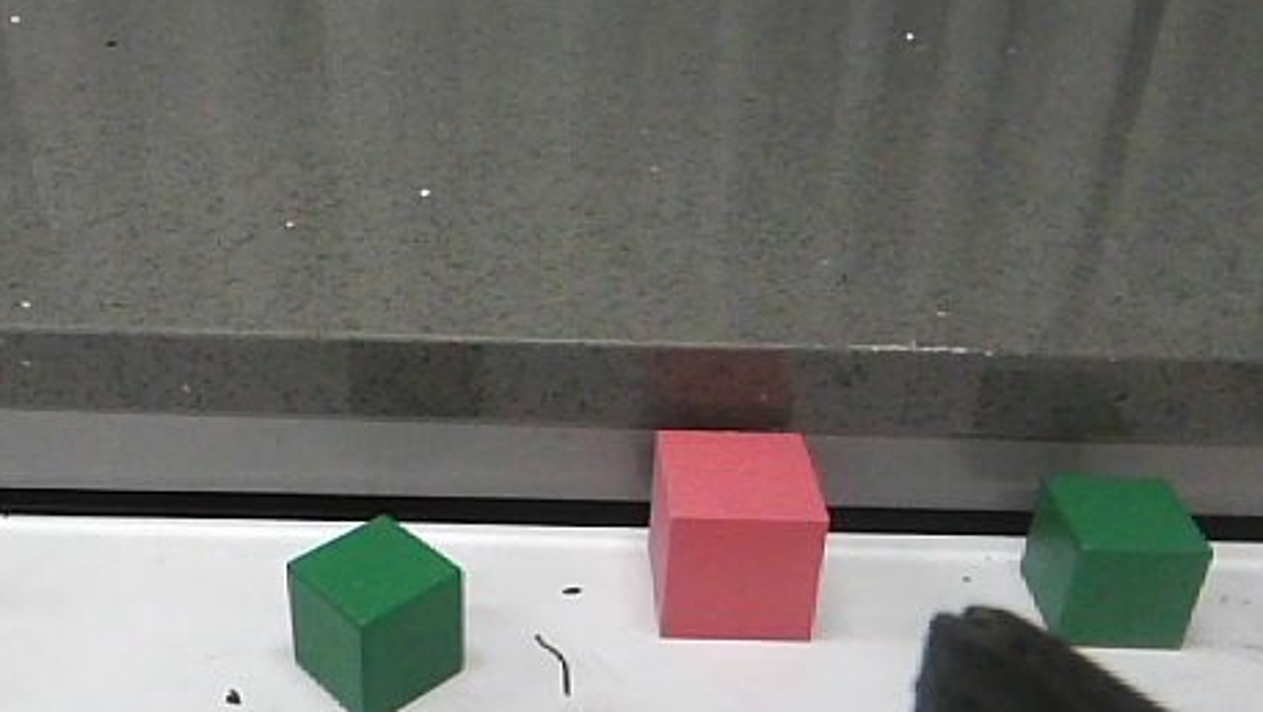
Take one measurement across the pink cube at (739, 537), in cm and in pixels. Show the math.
Physical span ≈ 8.0 cm
Edges: (737, 635), (742, 434)
Span in the image = √((742 - 737)² + (635 - 434)²) = 201 px
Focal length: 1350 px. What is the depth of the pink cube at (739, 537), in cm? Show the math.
Distance = focal length × physical span / span in the image = 1350 × 8.0 / 201 = 53.7 cm
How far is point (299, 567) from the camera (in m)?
0.499
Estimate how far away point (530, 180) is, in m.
0.699
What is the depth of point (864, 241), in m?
0.631
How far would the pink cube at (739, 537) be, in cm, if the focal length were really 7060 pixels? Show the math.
Distance = focal length × physical span / span in the image = 7060 × 8.0 / 201 = 281.0 cm
